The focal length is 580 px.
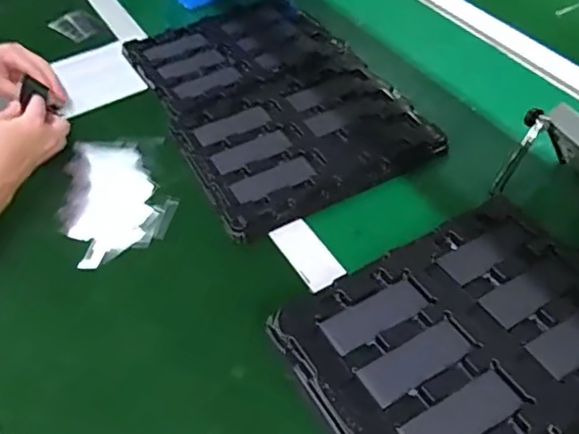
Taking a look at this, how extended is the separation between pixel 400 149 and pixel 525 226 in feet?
0.58

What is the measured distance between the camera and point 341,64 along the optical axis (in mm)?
787

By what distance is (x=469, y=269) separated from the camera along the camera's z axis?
0.52m

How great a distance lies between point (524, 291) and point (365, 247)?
16.7 cm

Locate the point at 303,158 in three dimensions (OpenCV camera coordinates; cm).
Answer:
(1.9, -6.7, 67.5)

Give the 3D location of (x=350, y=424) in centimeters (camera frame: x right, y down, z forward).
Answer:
(4.7, 15.8, 43.4)

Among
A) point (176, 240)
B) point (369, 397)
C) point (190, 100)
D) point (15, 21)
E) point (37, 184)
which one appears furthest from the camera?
point (15, 21)

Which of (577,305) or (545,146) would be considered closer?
(577,305)

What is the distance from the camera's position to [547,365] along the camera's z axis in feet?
1.45

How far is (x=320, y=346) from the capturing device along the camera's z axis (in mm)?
481

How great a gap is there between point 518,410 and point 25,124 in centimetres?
58.6

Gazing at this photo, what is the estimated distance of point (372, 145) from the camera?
26.58 inches

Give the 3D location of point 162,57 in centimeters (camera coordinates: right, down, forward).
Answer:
(-17.9, -23.0, 87.5)

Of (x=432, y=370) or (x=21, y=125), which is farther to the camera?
(x=21, y=125)

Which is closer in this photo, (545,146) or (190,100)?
(545,146)

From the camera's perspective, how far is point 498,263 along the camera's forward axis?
52.1 cm

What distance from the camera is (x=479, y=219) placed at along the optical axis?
1.835 ft

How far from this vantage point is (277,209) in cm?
63.0

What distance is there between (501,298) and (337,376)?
15.9 centimetres

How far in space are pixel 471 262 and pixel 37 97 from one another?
54.1cm

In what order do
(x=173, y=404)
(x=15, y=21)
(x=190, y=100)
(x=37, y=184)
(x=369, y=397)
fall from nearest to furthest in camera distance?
(x=369, y=397) < (x=173, y=404) < (x=37, y=184) < (x=190, y=100) < (x=15, y=21)

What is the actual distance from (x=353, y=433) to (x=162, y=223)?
0.33 meters

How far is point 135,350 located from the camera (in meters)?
0.52
